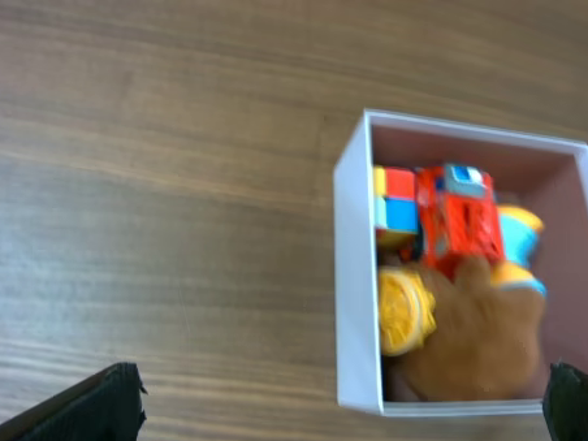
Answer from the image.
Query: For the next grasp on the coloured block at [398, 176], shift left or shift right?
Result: Right, I think.
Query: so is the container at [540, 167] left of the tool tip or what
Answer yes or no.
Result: No
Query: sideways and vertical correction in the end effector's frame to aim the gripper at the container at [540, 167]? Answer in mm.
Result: Aligning the claw with the container at [540, 167] in the end effector's frame takes 164 millimeters right and 32 millimeters down.
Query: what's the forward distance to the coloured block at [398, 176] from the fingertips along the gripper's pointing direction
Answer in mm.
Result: 240 millimeters ahead.
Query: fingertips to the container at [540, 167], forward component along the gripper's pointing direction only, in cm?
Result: 27.4 centimeters forward.
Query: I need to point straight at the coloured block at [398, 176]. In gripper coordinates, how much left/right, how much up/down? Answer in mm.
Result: The gripper should go 40 millimeters right and 30 millimeters down.
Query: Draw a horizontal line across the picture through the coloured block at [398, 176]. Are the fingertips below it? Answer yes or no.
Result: Yes.
